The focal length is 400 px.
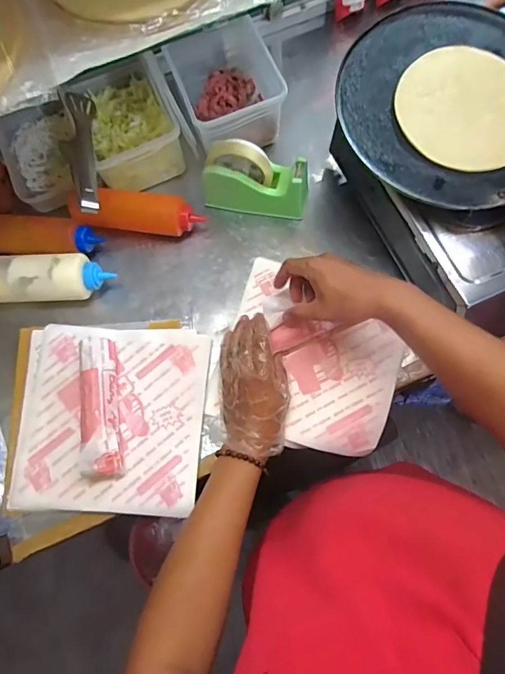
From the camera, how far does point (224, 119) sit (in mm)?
605

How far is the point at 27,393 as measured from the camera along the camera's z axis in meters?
0.591

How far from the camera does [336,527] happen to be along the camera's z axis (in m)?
0.392

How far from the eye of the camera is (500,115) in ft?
1.683

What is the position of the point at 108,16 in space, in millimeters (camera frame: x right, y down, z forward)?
(-157, -350, 442)

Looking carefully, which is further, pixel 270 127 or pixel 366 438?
pixel 270 127

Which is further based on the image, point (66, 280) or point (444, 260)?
point (66, 280)

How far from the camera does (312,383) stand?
58.2 cm

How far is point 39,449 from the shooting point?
1.853 feet

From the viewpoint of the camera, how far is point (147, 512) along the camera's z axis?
0.534 m

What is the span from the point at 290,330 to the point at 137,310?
0.787 ft

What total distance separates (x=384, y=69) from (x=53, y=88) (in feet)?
1.326

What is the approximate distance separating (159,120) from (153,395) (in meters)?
0.455

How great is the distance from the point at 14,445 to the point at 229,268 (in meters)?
0.403

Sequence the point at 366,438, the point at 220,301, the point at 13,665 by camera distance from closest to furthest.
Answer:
the point at 366,438
the point at 220,301
the point at 13,665

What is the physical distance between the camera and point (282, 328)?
1.826ft

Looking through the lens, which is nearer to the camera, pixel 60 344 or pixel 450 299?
pixel 450 299

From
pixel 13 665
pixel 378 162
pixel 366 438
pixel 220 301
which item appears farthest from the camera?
pixel 13 665

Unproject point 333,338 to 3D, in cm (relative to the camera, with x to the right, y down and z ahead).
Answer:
(11.9, 0.3, 59.5)

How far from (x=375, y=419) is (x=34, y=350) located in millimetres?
503

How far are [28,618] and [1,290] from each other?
1357mm

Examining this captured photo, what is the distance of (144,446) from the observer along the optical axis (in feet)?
1.832

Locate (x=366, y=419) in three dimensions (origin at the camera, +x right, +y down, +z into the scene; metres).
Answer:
(0.158, 0.114, 0.561)
